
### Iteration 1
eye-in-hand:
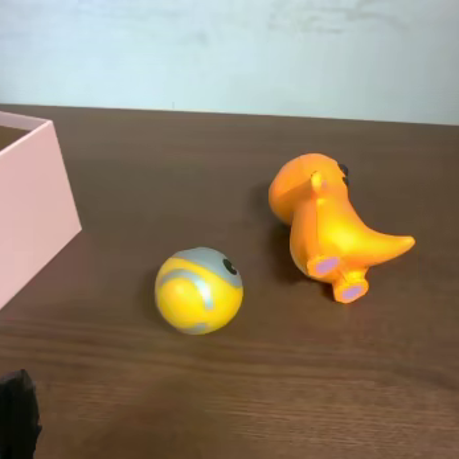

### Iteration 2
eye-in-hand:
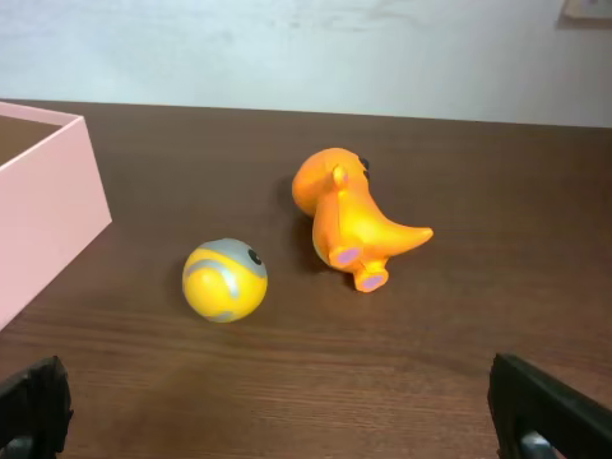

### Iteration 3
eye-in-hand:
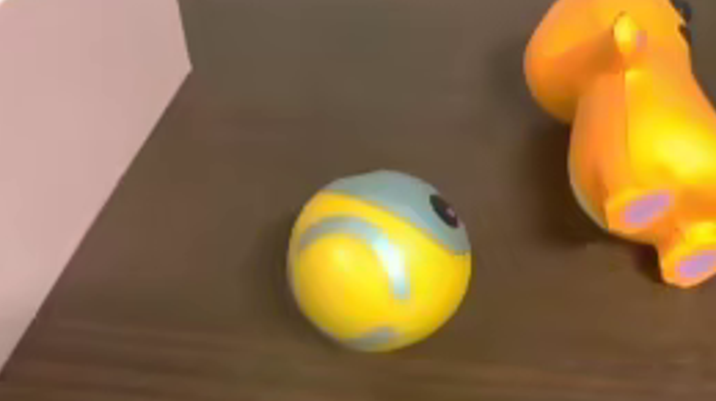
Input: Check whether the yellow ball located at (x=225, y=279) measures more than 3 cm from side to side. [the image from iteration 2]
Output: yes
